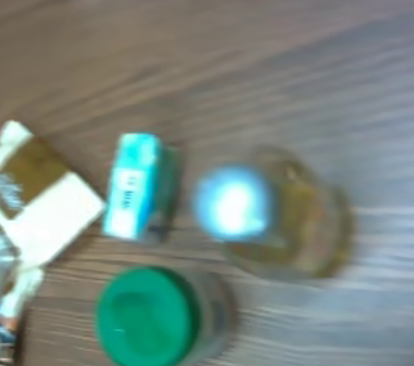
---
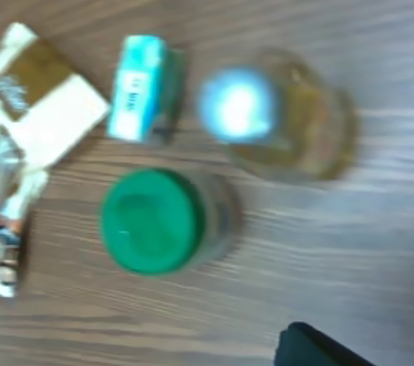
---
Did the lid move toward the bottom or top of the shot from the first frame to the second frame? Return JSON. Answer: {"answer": "top"}
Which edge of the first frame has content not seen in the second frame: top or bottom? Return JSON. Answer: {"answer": "top"}
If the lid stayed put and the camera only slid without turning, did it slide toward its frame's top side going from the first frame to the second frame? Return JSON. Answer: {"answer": "no"}
